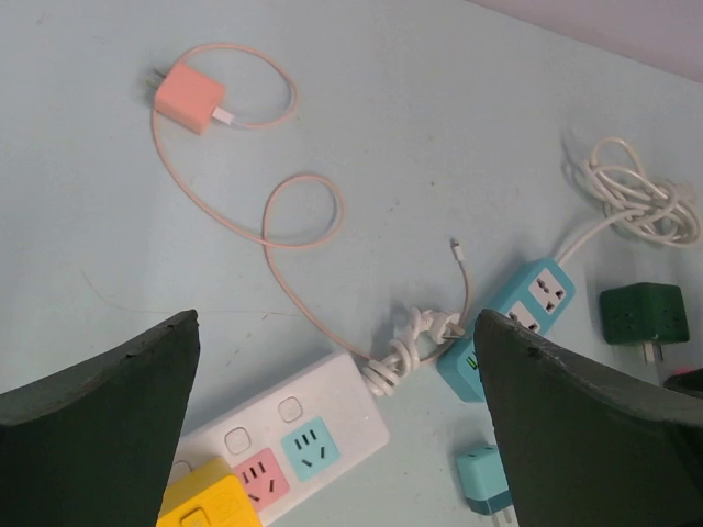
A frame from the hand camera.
If I crop a thin strip at a time from the right side, which of the white power strip at (297, 436) or the small teal cube at (483, 483) stays in the picture longer? Format: JSON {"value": "the white power strip"}
If the small teal cube at (483, 483) were pushed straight away from the yellow cube plug at (205, 502), which way would it move from the camera's view, left or right? Format: JSON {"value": "right"}
If this photo were flipped horizontally, would the yellow cube plug at (205, 502) appear on the right or left side of the gripper? Format: JSON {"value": "right"}
First claim: the small teal cube at (483, 483) is nearer the camera than the yellow cube plug at (205, 502). Second claim: the yellow cube plug at (205, 502) is nearer the camera than the small teal cube at (483, 483). Which is true, the first claim or the second claim? Format: JSON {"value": "the second claim"}
